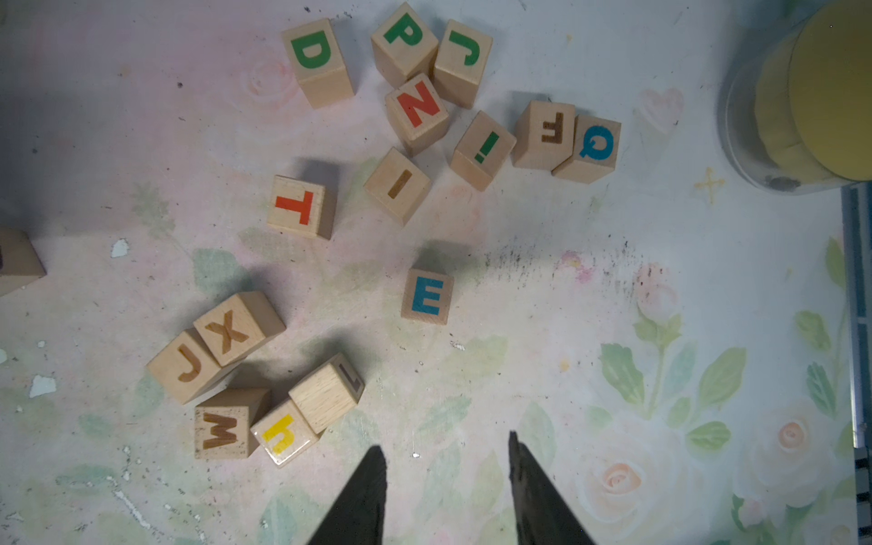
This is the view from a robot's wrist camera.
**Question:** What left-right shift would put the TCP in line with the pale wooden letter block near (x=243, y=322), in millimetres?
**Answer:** Left 119 mm

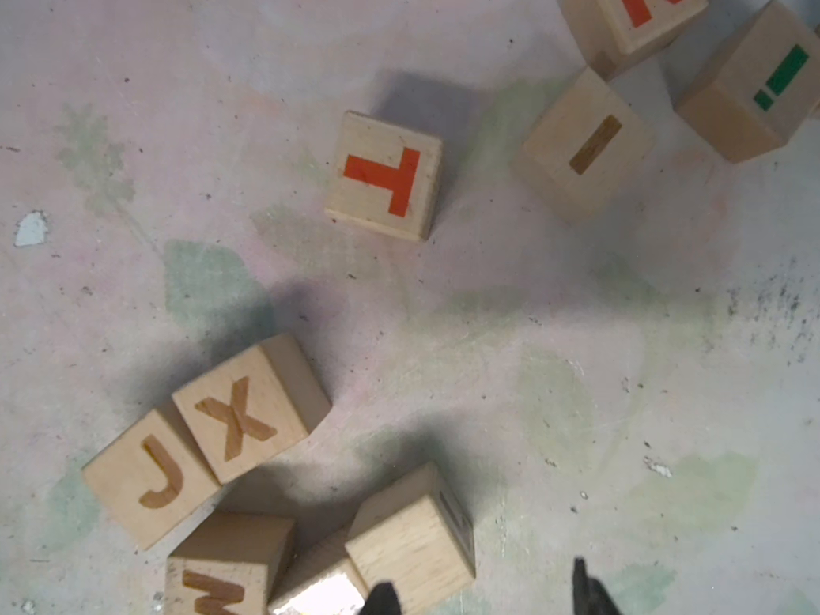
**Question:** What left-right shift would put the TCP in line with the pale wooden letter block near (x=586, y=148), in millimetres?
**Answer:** Right 29 mm

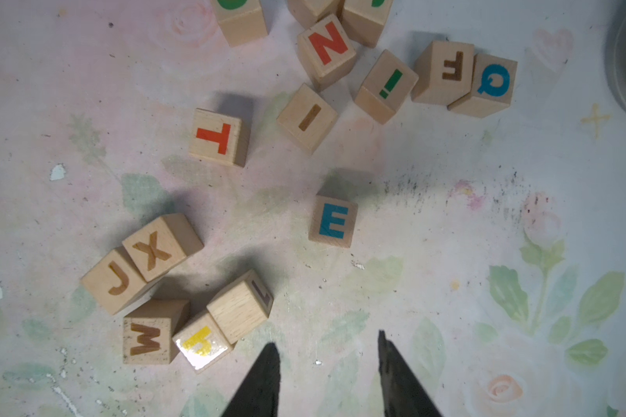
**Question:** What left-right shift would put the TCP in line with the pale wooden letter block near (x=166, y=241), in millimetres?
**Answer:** Left 104 mm

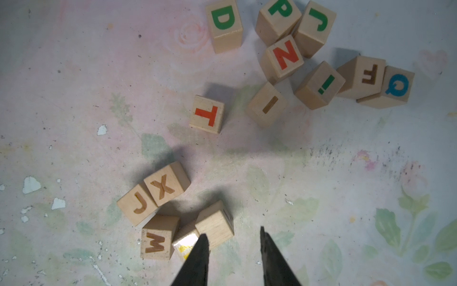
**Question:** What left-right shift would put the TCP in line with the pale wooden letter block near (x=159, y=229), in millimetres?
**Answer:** Left 75 mm

